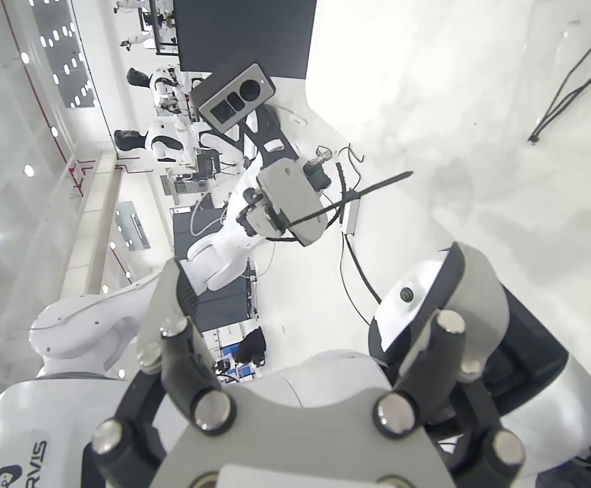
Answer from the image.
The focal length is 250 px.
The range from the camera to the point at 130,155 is 5.36 m.
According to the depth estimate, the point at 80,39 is 3.93 m from the camera.
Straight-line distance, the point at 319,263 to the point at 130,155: 5.39 m.
